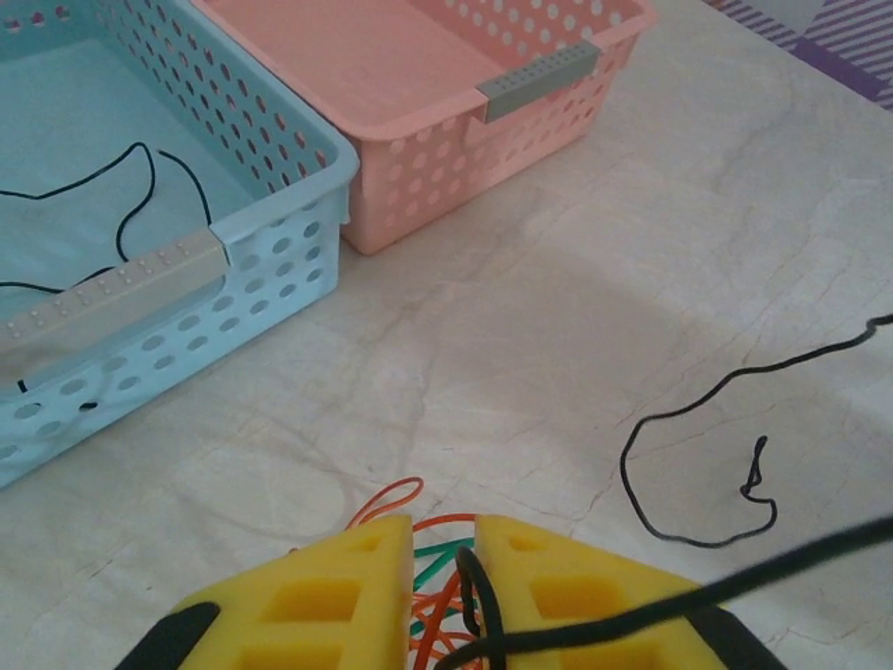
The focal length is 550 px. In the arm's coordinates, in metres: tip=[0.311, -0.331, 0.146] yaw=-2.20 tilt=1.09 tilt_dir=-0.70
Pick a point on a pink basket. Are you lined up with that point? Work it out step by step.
Pink basket: pixel (512, 90)
Spot straight below the gripper: (397, 643)
Gap right in the picture ~ 0.038 m
Gap up in the picture ~ 0.204 m
Picture right, in the arm's axes = (cos(yaw), sin(yaw)) = (cos(-2.20), sin(-2.20)) = (-0.589, -0.808)
Picture up, in the arm's axes = (-sin(yaw), cos(yaw)) = (0.808, -0.589)
Move = gap right * picture right + gap up * picture up = 0.038 * (-0.589, -0.808) + 0.204 * (0.808, -0.589) = (0.142, -0.151) m
Goal = tip + move = (0.311, -0.331) + (0.142, -0.151) = (0.453, -0.482) m
Length of the move = sqrt(0.142**2 + (-0.151)**2) = 0.207 m
Lined up (within 0.02 m)? 0.207 >= 0.02, so no
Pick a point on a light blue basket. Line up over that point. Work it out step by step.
Light blue basket: pixel (101, 76)
Spot straight below the gripper: (397, 643)
Gap right in the picture ~ -0.198 m
Gap up in the picture ~ 0.308 m
Picture right, in the arm's axes = (cos(yaw), sin(yaw)) = (cos(-2.20), sin(-2.20)) = (-0.589, -0.808)
Picture up, in the arm's axes = (-sin(yaw), cos(yaw)) = (0.808, -0.589)
Move = gap right * picture right + gap up * picture up = -0.198 * (-0.589, -0.808) + 0.308 * (0.808, -0.589) = (0.365, -0.021) m
Goal = tip + move = (0.311, -0.331) + (0.365, -0.021) = (0.676, -0.352) m
Length of the move = sqrt(0.365**2 + (-0.021)**2) = 0.366 m
Lined up before the move (within 0.02 m)? 0.366 >= 0.02, so no
